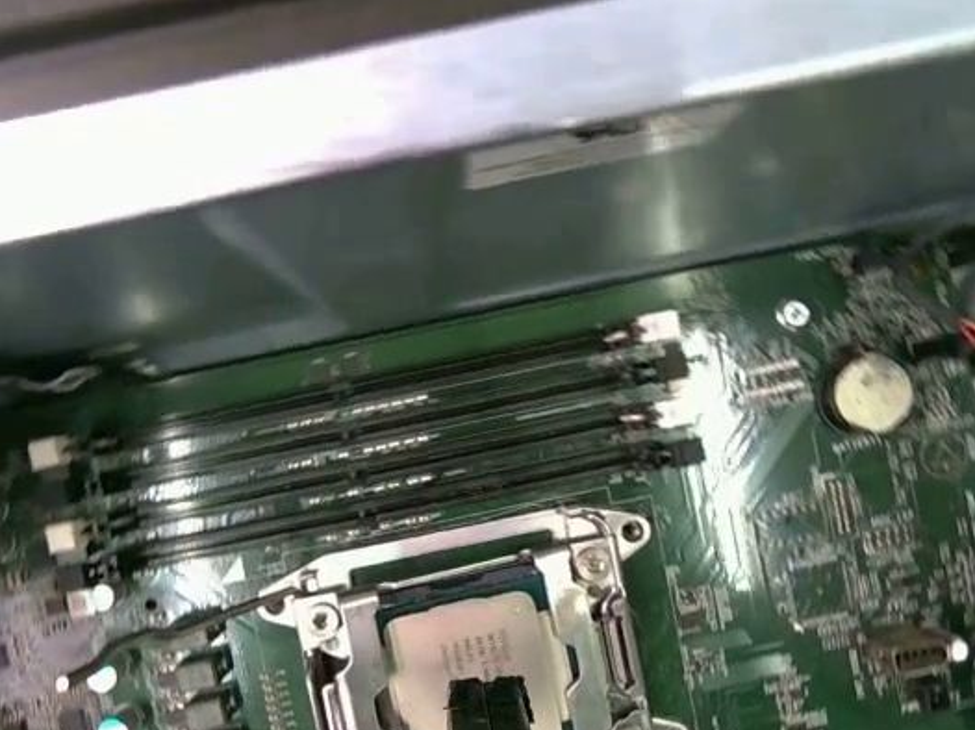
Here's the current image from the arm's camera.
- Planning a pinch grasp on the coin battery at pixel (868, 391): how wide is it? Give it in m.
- I'd estimate 0.022 m.
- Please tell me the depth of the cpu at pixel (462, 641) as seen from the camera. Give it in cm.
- The camera is 18.3 cm from the cpu at pixel (462, 641).
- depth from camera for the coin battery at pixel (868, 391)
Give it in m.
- About 0.185 m.
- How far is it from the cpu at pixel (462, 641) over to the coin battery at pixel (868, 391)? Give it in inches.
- Somewhere around 4.8 in.
